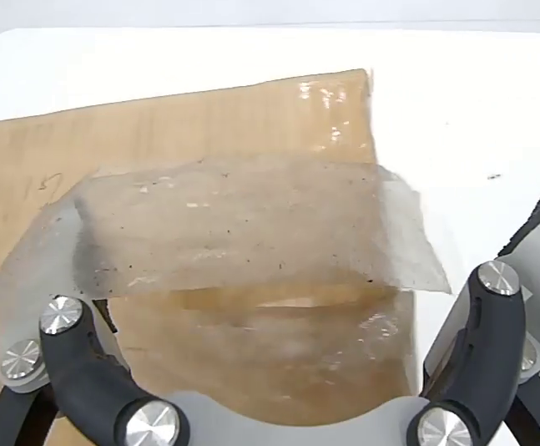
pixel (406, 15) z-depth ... 1.132 m
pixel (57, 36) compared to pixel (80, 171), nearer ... pixel (80, 171)
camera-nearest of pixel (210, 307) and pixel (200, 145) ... pixel (210, 307)
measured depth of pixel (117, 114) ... 0.189 m
